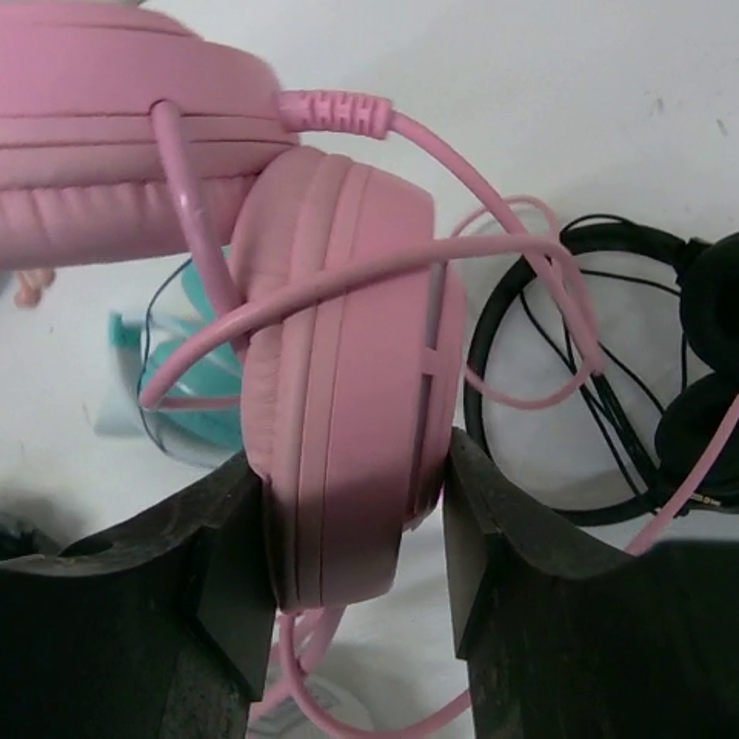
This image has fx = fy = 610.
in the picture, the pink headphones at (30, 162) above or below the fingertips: above
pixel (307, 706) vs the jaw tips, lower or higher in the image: lower
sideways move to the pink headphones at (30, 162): left 57 mm
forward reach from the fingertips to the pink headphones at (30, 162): 12 mm
